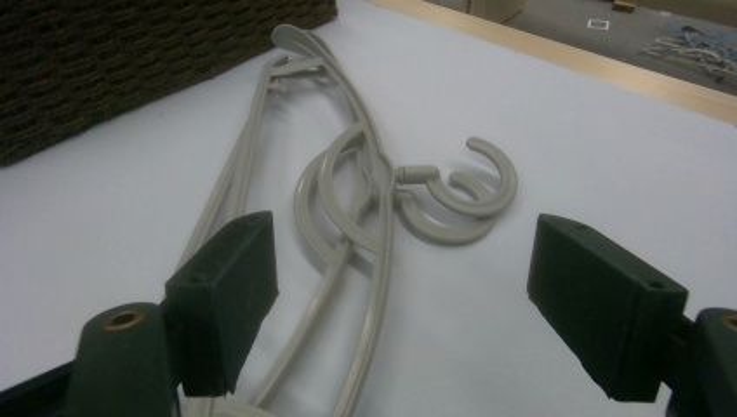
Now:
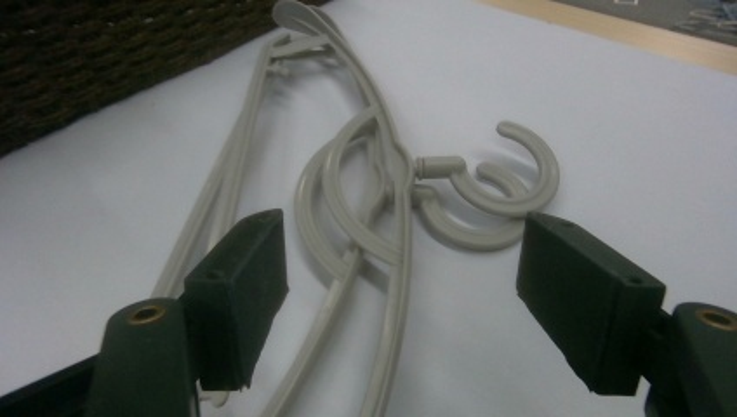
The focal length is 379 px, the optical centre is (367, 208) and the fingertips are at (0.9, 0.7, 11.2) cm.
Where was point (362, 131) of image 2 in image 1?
[352, 143]
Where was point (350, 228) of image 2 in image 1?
[342, 224]
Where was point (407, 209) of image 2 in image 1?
[389, 209]
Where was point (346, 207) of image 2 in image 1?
[338, 206]
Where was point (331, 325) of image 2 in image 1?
[325, 304]
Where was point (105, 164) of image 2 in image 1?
[120, 167]
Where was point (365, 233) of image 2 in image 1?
[355, 228]
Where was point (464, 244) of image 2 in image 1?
[438, 239]
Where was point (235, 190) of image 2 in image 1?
[243, 191]
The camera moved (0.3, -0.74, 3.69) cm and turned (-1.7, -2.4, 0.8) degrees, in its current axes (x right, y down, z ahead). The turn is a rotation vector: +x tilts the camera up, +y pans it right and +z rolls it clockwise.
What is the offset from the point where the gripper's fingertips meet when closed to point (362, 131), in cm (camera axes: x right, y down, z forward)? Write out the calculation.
In image 1: (352, 143)
Lens distortion: small
With the camera's turn undone = (352, 143) rotated by (1.7, 2.4, -0.8) degrees = (367, 132)
Shift in x = 367 - 362 = 5 px, too small to triangulate
Depth ~ 25.0 cm
Right of the camera = (x - centre x) * depth / focal length = (362 - 367) * 25.0 / 379 = -0.3 cm
Down from the camera = (y - centre y) * depth / focal length = (131 - 208) * 25.0 / 379 = -5.1 cm
From the fingertips = (right, down, depth) - fingertips = (-0.3, -5.1, 25.0) - (0.9, 0.7, 11.2) = (-1.2, -5.8, 13.8) cm
Between the fingers? no
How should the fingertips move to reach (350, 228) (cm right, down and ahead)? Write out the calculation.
In image 1: (342, 224)
Lens distortion: small
With the camera's turn undone = (342, 224) rotated by (1.7, 2.4, -0.8) degrees = (358, 213)
Shift in y = 213 - 228 = -15 px
Pixels from centre = 213 - 208 = 5 px
Depth = (focal length * move down - pixels from centre * move ahead) / shift = (379 * (-0.74) - 5 * 3.69) / (-15) = (-280.46 - 18.45) / (-15) = -298.91 / (-15) = 19.9 cm
Right of the camera = (x - centre x) * depth / focal length = (350 - 367) * 19.9 / 379 = -0.9 cm
Down from the camera = (y - centre y) * depth / focal length = (228 - 208) * 19.9 / 379 = 1.1 cm
From the fingertips = (right, down, depth) - fingertips = (-0.9, 1.1, 19.9) - (0.9, 0.7, 11.2) = (-1.8, 0.4, 8.7) cm
Between the fingers? no
